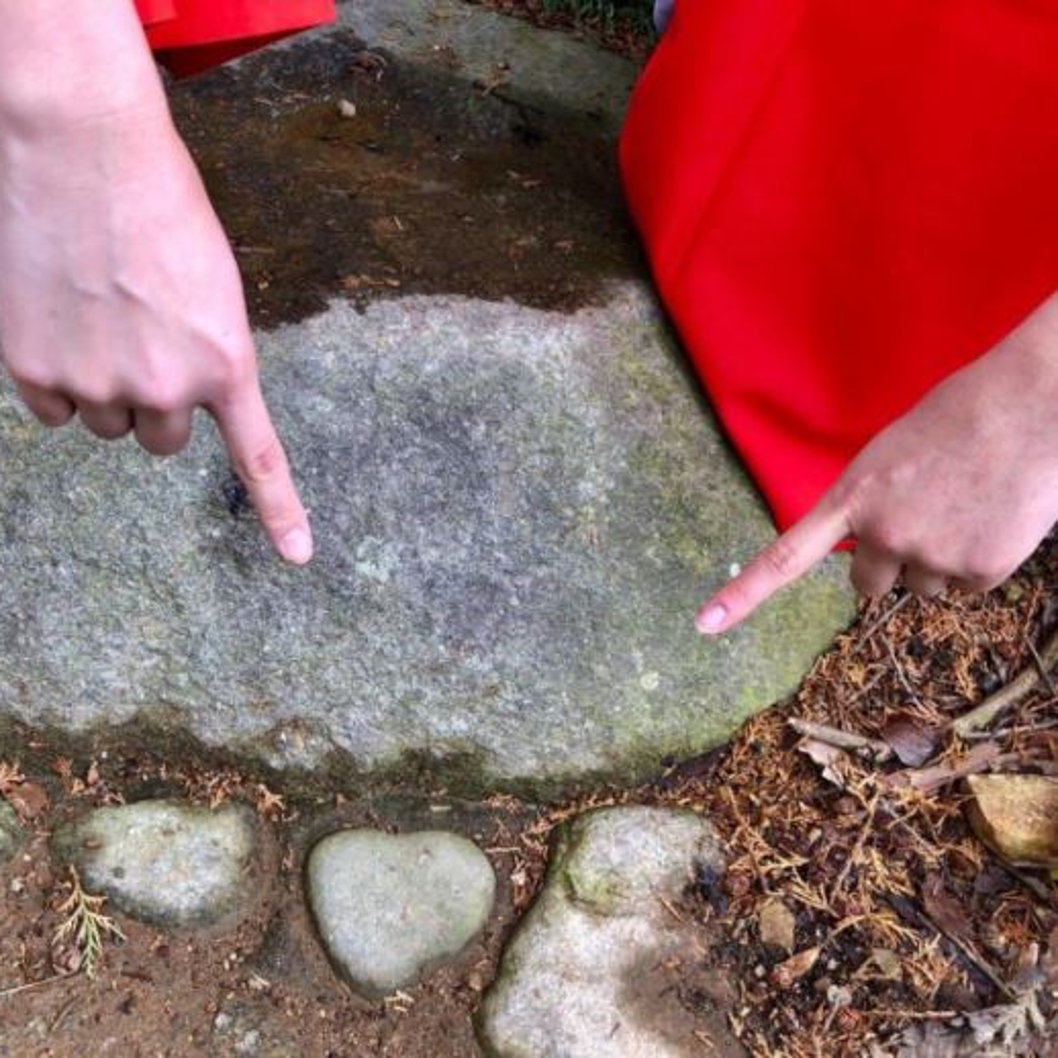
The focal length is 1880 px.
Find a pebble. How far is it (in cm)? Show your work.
Position in the image: (166, 860)
Edges: (56, 848), (250, 869)
Apparent size = √((250 - 56)² + (869 - 848)²) = 195 px
Physical size ≈ 14.7 cm
Depth = focal length · physical size / apparent size = 1880 · 14.7 / 195 = 141.7 cm
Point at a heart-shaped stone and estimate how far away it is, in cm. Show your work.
Position in the image: (397, 903)
Edges: (315, 920), (493, 883)
Apparent size = √((493 - 315)² + (920 - 883)²) = 182 px
Physical size ≈ 13.7 cm
Depth = focal length · physical size / apparent size = 1880 · 13.7 / 182 = 141.5 cm
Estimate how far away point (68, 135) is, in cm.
106.8
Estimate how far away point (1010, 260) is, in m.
1.414
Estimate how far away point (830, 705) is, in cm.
154.4
